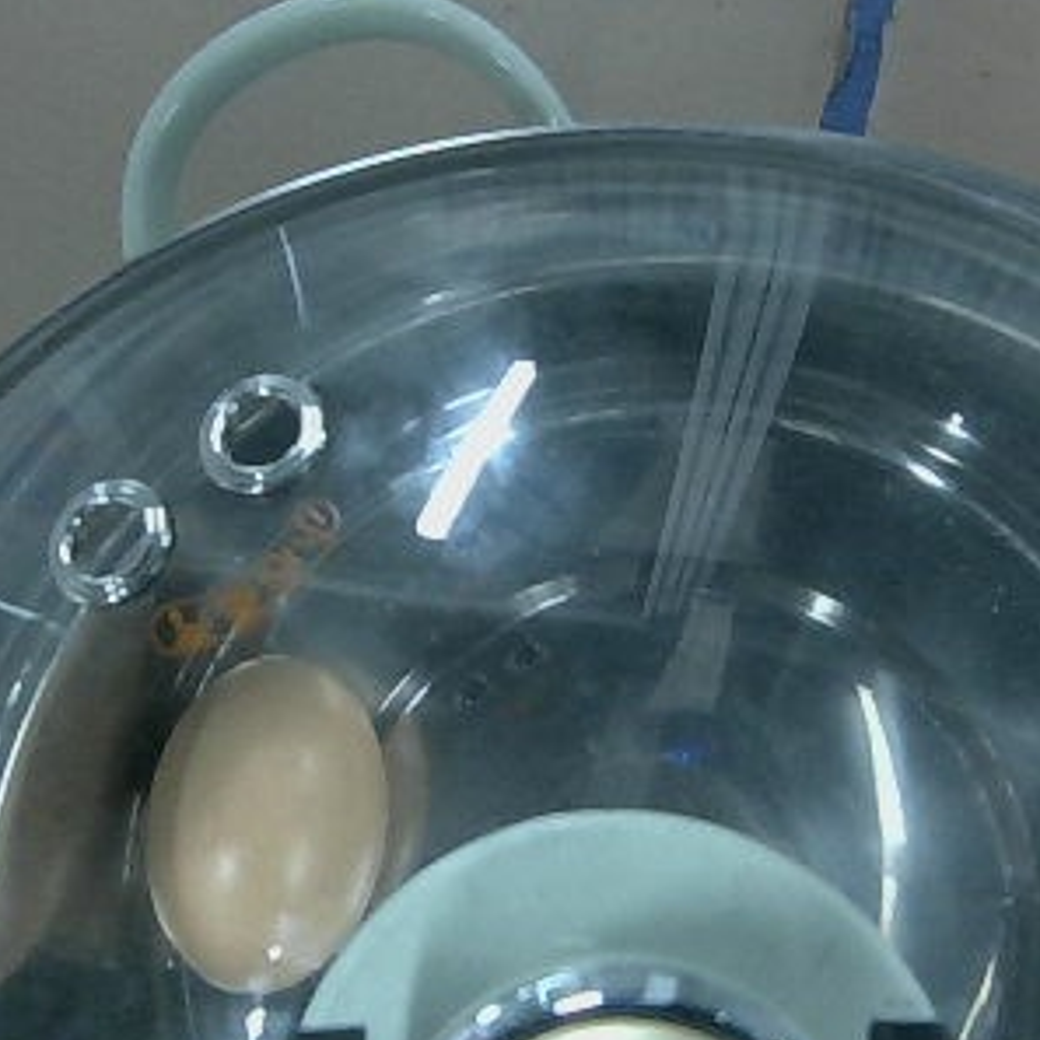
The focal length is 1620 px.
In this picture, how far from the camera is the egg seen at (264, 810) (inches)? 10.8
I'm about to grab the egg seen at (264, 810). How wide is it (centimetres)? 4.1
